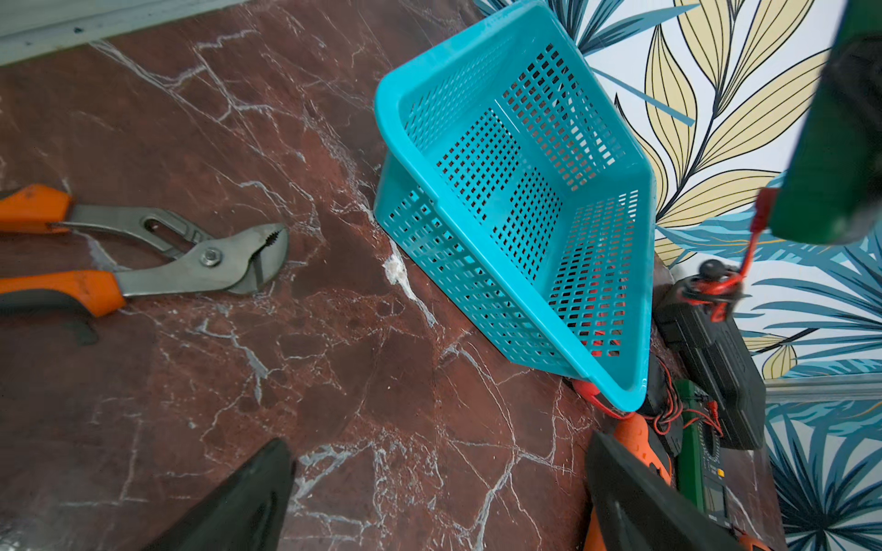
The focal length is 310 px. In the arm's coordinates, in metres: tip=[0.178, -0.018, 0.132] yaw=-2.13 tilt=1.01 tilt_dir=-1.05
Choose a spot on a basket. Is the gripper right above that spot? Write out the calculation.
Basket: at (516, 193)
Spot straight below the gripper: (315, 426)
Error right in the picture: about 0.212 m
Error up in the picture: about 0.242 m
Picture right, in the arm's axes = (cos(yaw), sin(yaw)) = (cos(-2.13), sin(-2.13)) = (-0.531, -0.848)
Picture up, in the arm's axes = (-sin(yaw), cos(yaw)) = (0.848, -0.531)
Move = error right * picture right + error up * picture up = 0.212 * (-0.531, -0.848) + 0.242 * (0.848, -0.531) = (0.093, -0.308) m
Goal = tip + move = (0.178, -0.018) + (0.093, -0.308) = (0.271, -0.326) m
Length of the move = sqrt(0.093^2 + (-0.308)^2) = 0.322 m
Lined up (within 0.02 m)? 0.322 >= 0.02, so no
